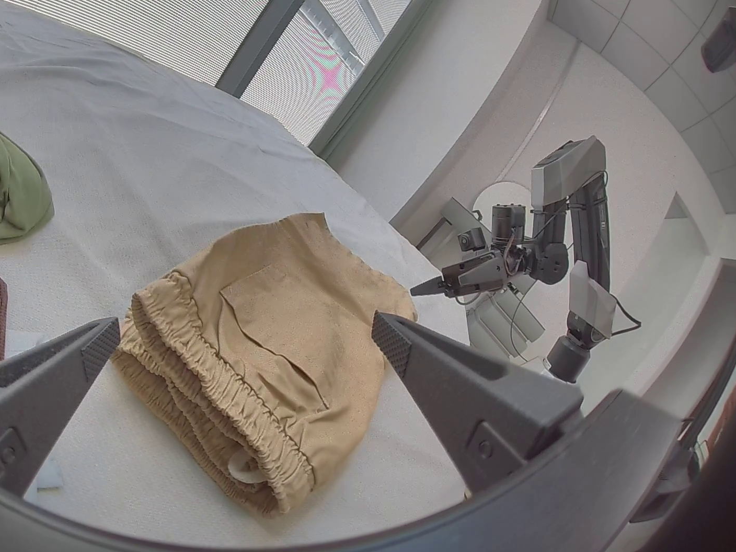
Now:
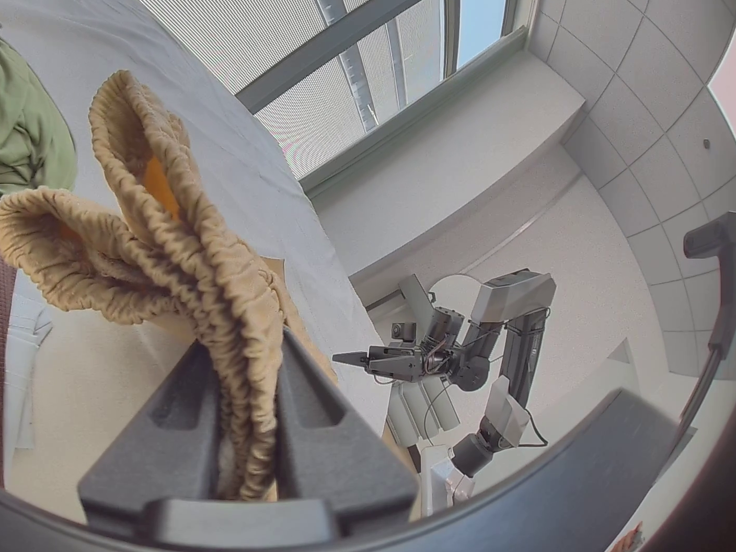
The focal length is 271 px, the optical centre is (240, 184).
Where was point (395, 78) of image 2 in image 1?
[366, 14]
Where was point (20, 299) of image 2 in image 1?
[16, 335]
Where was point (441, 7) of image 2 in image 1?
out of view
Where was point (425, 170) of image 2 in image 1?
[426, 92]
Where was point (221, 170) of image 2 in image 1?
[216, 156]
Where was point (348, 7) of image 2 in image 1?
out of view
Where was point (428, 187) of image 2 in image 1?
[436, 108]
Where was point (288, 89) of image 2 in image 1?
[263, 62]
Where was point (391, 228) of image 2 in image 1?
[414, 161]
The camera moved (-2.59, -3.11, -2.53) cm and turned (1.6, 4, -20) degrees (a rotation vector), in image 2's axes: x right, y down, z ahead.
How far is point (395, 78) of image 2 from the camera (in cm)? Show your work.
In image 1: (366, 14)
Lens distortion: too large to triangulate
Depth by eye ≈ 179.5 cm
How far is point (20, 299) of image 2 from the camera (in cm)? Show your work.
In image 1: (16, 335)
Lens distortion: too large to triangulate
Depth by eye ≈ 12.7 cm
